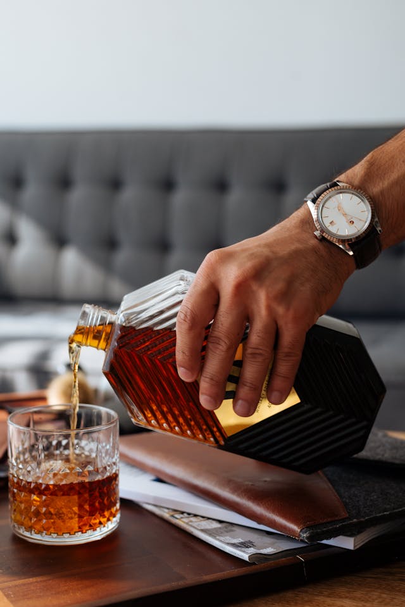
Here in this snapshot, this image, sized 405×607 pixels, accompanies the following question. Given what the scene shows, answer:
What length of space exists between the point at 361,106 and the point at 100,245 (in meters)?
1.14

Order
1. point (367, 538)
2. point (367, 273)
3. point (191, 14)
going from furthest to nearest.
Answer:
point (191, 14), point (367, 273), point (367, 538)

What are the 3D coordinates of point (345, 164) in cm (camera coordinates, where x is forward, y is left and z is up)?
(229, -49, 48)

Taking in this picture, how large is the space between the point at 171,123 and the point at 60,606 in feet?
8.24

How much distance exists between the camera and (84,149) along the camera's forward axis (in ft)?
8.39

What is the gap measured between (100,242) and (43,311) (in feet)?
1.12

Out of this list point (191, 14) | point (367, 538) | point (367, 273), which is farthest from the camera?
point (191, 14)

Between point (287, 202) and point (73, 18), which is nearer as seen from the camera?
point (287, 202)

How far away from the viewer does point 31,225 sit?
8.46 feet

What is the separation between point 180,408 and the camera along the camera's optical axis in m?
0.62

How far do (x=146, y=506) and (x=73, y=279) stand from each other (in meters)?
1.94

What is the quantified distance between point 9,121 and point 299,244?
8.62 feet

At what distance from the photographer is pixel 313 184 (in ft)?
7.64

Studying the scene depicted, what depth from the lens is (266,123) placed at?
2.68 meters

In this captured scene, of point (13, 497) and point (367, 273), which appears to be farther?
point (367, 273)

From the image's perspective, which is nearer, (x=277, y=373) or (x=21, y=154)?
(x=277, y=373)

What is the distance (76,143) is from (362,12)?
1199 mm

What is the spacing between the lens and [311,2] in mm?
2572

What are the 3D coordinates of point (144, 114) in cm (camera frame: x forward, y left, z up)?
(280, 24, 79)

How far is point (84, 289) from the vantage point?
99.4 inches

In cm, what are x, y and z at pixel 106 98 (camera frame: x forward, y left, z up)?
(283, 41, 87)

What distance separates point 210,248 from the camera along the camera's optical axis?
240 centimetres

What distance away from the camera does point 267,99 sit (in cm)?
267
